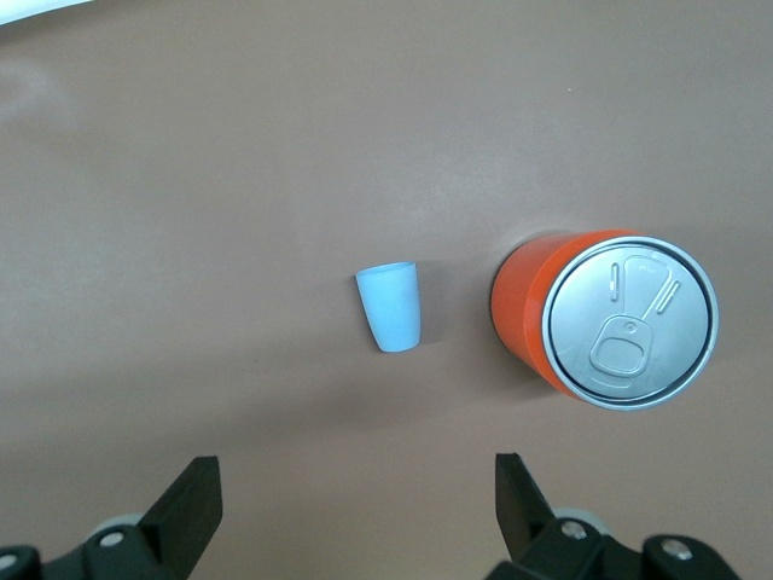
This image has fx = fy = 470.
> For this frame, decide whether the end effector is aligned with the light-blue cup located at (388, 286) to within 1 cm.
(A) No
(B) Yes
A
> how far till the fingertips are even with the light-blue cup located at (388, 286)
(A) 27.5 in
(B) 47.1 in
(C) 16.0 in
C
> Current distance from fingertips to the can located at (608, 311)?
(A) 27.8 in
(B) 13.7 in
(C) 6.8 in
B
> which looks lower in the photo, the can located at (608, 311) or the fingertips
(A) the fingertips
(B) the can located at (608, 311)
A
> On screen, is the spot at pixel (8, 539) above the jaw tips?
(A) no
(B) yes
A
